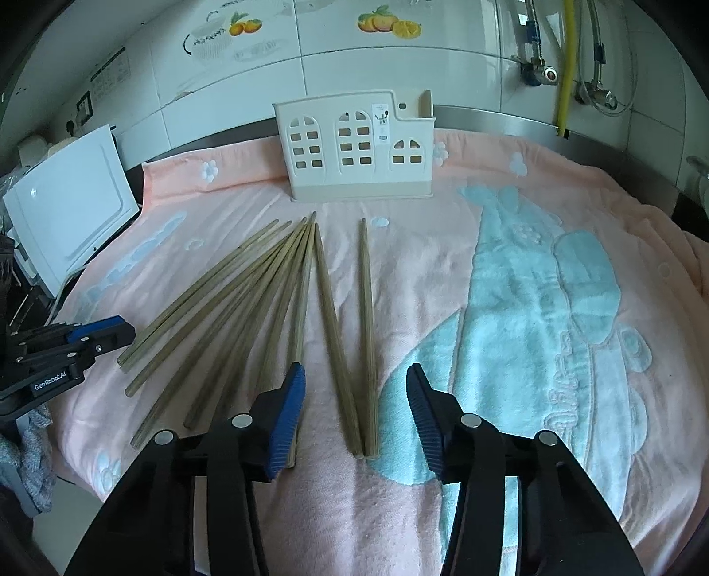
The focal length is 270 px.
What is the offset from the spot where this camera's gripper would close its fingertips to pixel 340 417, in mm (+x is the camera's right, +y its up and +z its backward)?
(-8, -27, -10)

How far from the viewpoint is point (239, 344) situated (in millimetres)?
183

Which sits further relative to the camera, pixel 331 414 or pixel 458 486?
pixel 331 414

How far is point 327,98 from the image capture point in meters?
0.244

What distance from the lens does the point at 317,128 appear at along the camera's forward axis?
0.897 ft

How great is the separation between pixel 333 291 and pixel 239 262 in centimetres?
11.4

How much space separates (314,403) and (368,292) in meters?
0.094

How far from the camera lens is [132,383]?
0.160m

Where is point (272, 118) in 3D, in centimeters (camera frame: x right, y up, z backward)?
(-14.1, 32.0, -38.3)

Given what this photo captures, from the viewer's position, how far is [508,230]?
261mm

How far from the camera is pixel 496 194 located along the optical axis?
0.333 metres

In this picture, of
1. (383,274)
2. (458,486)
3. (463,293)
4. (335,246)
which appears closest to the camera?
(458,486)

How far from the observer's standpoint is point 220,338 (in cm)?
18.9

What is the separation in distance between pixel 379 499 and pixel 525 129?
20.27 inches

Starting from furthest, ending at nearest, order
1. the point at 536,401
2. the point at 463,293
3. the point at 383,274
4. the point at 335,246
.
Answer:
the point at 335,246, the point at 383,274, the point at 463,293, the point at 536,401

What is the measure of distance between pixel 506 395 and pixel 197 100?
64.0 cm

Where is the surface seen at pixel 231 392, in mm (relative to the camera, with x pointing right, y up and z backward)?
(-78, -58, -155)

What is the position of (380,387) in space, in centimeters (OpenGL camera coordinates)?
(1.5, -4.9, -15.1)

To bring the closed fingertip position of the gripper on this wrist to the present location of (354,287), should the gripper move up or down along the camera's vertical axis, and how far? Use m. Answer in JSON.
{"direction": "up", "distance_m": 0.048}

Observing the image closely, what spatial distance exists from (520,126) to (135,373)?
0.594m

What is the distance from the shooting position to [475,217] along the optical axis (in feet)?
0.931

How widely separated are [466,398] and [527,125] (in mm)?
449

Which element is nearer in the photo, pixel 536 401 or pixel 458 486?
pixel 458 486

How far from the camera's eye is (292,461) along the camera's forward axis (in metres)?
0.121

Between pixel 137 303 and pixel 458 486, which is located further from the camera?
pixel 137 303

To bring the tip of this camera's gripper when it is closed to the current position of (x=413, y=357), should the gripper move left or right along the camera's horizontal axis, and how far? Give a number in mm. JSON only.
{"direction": "right", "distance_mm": 36}

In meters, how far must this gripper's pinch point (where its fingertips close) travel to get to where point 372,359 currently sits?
0.035
